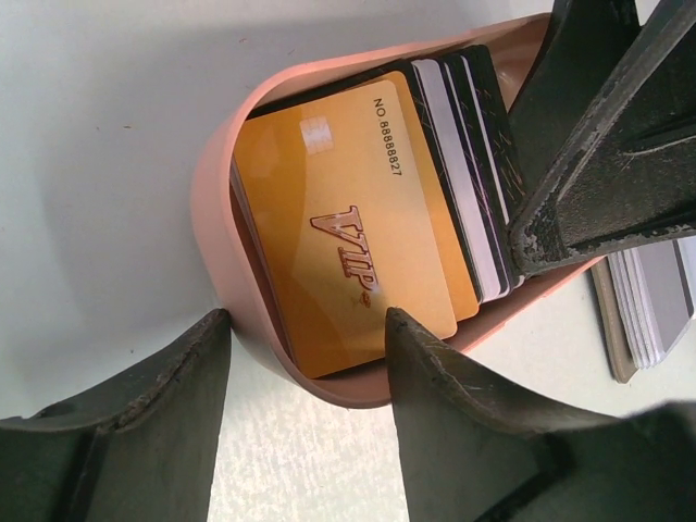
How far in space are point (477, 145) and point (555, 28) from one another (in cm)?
5.1

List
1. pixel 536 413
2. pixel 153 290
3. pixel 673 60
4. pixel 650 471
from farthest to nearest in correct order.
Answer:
pixel 153 290 > pixel 673 60 > pixel 536 413 > pixel 650 471

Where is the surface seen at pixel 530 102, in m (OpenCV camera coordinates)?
(0.067, -0.058, 0.177)

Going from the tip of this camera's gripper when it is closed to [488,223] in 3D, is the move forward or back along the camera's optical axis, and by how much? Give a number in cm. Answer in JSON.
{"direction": "forward", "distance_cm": 2.2}

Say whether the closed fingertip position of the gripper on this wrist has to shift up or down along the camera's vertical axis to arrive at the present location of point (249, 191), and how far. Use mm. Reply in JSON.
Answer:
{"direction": "up", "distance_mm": 40}

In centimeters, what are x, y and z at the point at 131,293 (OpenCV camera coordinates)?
(-6.7, 1.0, 14.0)

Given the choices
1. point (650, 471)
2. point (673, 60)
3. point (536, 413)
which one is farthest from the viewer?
point (673, 60)

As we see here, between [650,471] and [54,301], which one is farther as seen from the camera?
[54,301]

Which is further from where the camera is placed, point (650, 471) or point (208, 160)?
point (208, 160)

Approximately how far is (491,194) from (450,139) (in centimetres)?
2.5

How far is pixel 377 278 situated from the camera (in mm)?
156

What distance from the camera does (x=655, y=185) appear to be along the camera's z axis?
4.56 inches

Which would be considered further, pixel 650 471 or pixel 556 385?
pixel 556 385

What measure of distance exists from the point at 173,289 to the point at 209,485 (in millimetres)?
62

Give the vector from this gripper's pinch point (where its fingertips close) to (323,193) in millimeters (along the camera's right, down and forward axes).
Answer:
(5, -40, 2)

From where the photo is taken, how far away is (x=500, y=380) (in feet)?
0.301

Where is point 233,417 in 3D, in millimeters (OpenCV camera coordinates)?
(-39, 53, 157)

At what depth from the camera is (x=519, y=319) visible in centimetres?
24.0

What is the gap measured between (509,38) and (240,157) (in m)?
0.121

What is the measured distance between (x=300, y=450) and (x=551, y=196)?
0.395ft

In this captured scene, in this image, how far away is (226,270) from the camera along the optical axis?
12.8cm

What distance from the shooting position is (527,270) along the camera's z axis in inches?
4.99

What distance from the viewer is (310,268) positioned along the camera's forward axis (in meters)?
0.152

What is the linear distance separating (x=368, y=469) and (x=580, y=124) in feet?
0.470

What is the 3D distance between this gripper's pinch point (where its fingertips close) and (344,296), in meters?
0.014

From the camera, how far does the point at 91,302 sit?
0.438 feet

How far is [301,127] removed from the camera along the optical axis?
14.7cm
